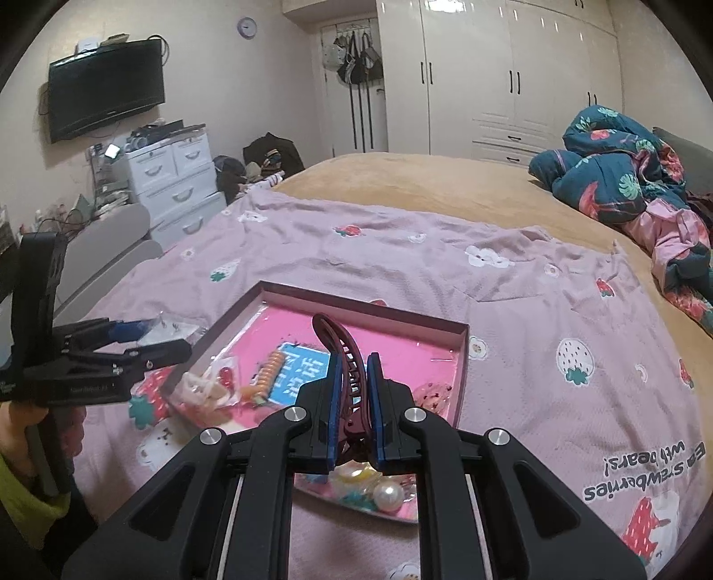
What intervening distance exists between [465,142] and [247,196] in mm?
2142

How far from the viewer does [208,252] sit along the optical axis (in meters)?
0.547

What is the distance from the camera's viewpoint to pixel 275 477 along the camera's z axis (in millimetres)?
48

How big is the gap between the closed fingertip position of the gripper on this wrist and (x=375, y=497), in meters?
0.131

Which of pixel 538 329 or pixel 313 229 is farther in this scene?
pixel 313 229

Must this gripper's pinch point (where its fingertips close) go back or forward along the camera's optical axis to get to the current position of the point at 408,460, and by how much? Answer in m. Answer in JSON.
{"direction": "back", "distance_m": 0.068}

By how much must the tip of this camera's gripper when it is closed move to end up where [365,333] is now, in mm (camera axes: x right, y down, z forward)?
(14, 16, 225)

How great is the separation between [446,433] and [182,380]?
0.324m

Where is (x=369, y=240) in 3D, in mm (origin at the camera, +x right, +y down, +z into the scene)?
(30, -104, 533)

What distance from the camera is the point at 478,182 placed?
94.8cm

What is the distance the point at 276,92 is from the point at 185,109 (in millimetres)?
1144

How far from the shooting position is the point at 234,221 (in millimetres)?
676

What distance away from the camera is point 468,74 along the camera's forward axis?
1.650 meters

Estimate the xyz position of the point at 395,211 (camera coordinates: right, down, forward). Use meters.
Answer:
(0.099, -0.199, 0.641)

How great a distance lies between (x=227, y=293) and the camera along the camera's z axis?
422mm

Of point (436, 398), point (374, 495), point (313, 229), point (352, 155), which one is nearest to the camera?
point (374, 495)

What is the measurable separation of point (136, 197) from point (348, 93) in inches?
106.09

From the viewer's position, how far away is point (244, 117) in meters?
1.857

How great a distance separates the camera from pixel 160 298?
16.68 inches

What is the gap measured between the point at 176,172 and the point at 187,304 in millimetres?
1193

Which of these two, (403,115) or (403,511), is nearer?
(403,511)

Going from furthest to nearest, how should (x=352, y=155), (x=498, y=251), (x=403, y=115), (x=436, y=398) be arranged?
1. (x=403, y=115)
2. (x=352, y=155)
3. (x=498, y=251)
4. (x=436, y=398)

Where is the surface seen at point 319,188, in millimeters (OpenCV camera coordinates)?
(-124, -377, 929)

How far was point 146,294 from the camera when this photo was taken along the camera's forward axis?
0.436m

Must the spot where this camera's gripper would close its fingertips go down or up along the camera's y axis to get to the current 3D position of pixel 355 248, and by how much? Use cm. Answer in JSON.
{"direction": "up", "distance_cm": 11.9}

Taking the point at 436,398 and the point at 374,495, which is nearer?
the point at 374,495

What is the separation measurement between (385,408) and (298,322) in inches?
12.16
